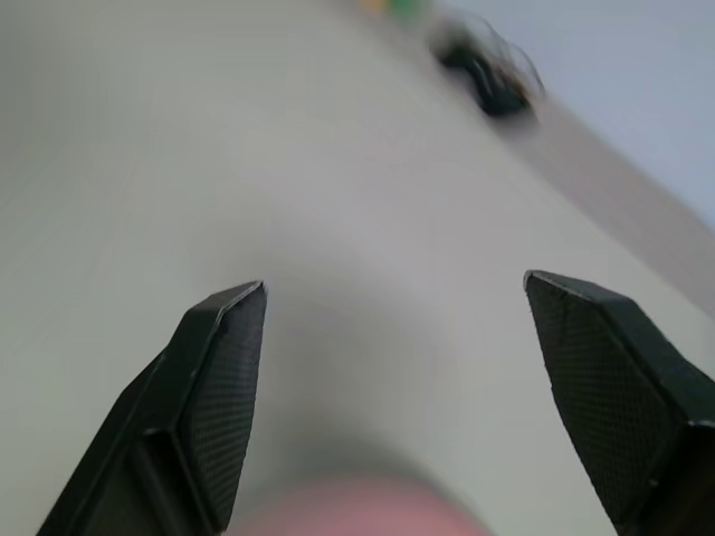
Operator: How far does the point at <566, 324> lie from the point of view of this shot?
Robot: About 8.2 centimeters
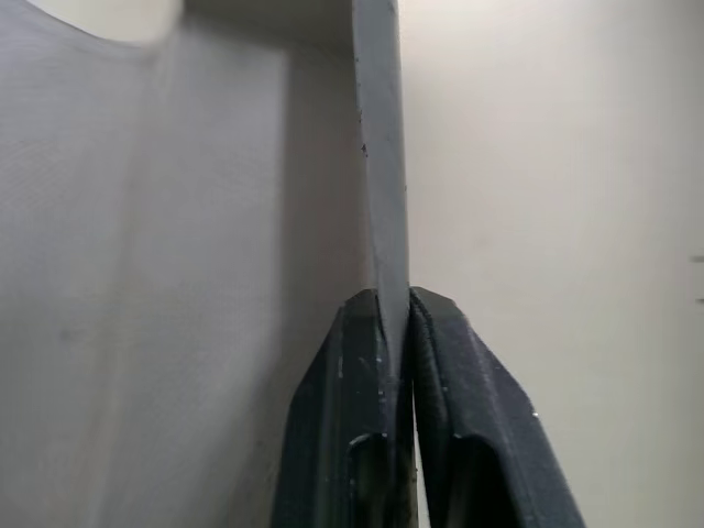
Operator: How far does the point at <58, 67> lie from the point of view of this shot?
Robot: About 13.3 centimeters
